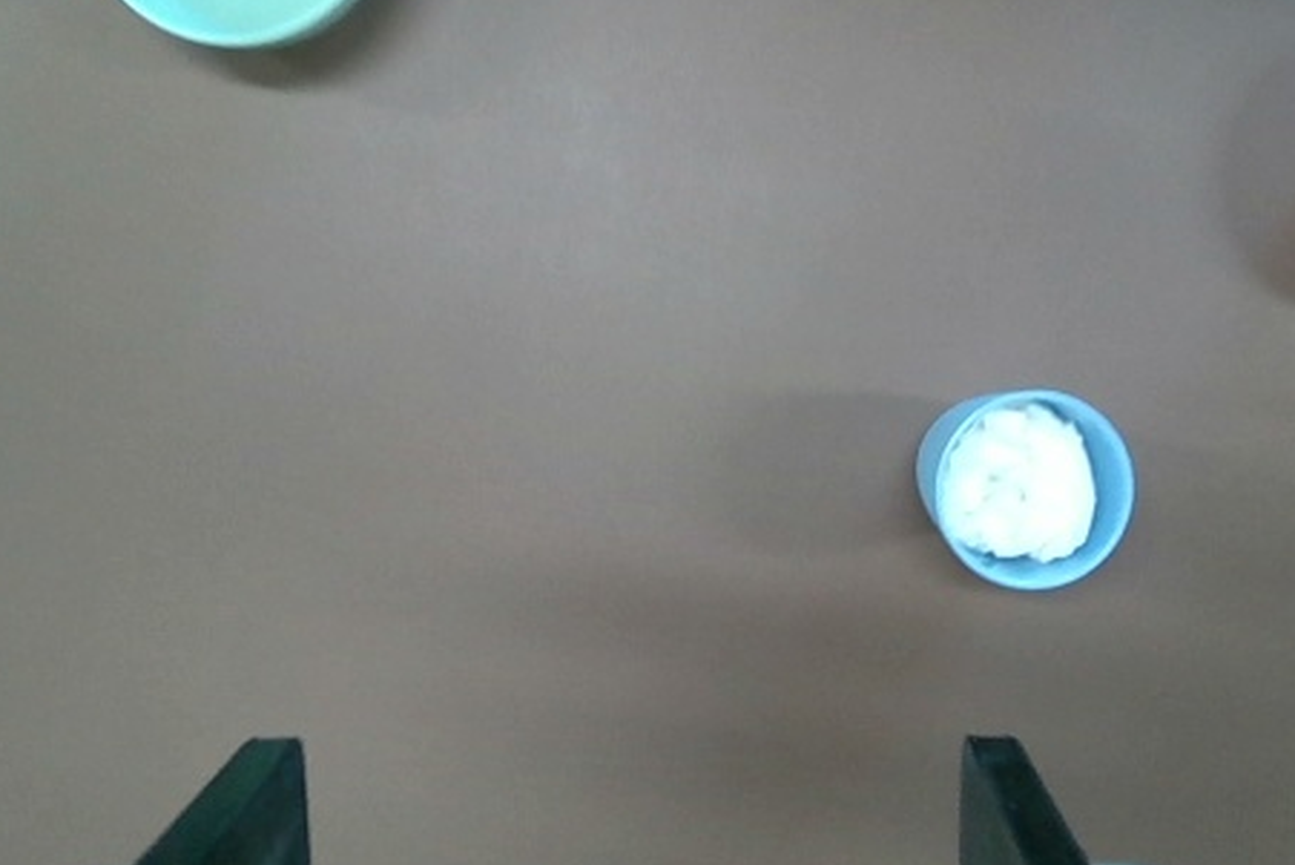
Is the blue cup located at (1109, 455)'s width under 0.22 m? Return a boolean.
true
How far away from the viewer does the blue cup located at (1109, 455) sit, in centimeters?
49.5
